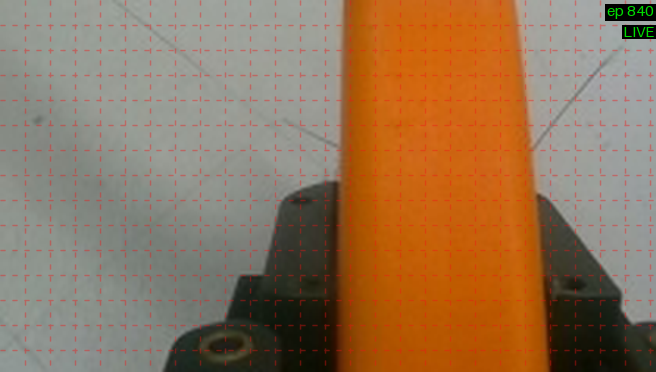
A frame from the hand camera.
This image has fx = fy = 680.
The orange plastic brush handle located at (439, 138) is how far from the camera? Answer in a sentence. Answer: The orange plastic brush handle located at (439, 138) has a depth from the camera of 8.2 centimetres.
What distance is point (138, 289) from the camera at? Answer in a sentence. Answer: Point (138, 289) appears at a camera distance of 18.1 centimetres.
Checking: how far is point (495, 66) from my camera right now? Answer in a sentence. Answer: Point (495, 66) lies at roughly 8.5 centimetres from the camera.
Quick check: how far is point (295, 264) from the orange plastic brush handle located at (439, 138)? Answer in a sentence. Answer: distance from point (295, 264) to the orange plastic brush handle located at (439, 138) is roughly 2.4 centimetres
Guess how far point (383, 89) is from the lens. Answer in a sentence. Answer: Relative to the camera, point (383, 89) sits at a depth of 8.5 centimetres.
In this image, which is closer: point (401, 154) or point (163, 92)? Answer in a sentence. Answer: Depth-wise, of point (401, 154) and point (163, 92), the nearer is point (401, 154).
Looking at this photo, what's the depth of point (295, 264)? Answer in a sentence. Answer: Point (295, 264) sits 8.5 centimetres from the camera.
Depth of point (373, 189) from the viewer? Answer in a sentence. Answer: Seen from the camera, point (373, 189) lies at a depth of 8.0 centimetres.
